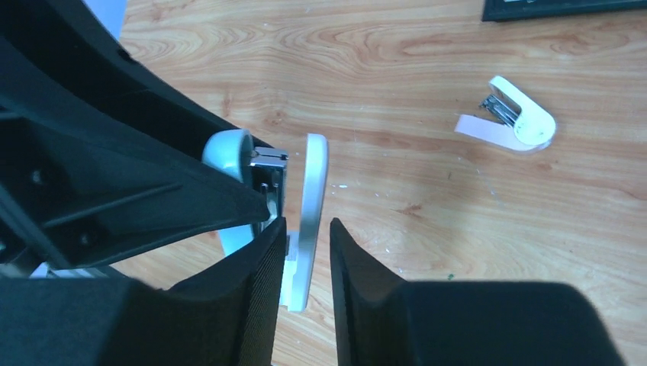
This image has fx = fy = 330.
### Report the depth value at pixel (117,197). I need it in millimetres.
121 mm.

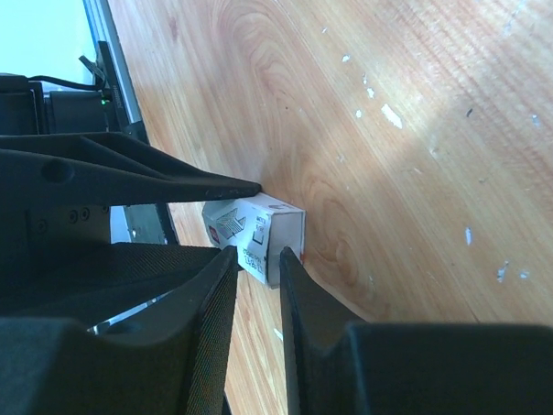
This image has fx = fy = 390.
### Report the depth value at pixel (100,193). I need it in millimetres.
138 mm.

